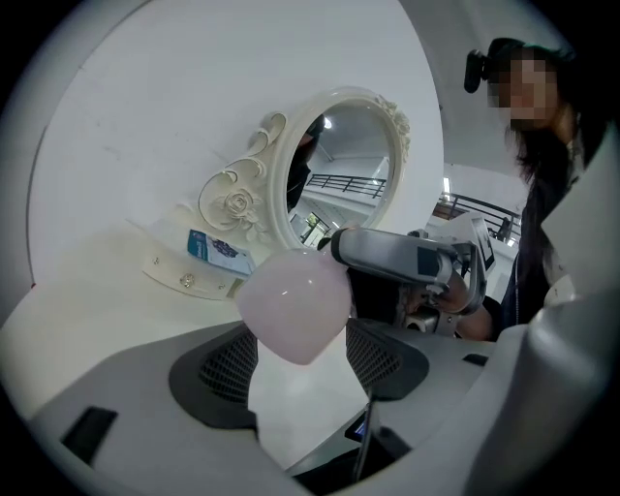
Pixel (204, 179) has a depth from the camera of 0.265 meters.
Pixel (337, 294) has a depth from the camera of 0.085 meters.
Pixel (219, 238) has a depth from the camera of 0.311 meters.
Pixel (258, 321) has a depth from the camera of 0.075 meters.
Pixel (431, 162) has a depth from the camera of 0.682 meters.
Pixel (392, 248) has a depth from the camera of 0.086 meters.
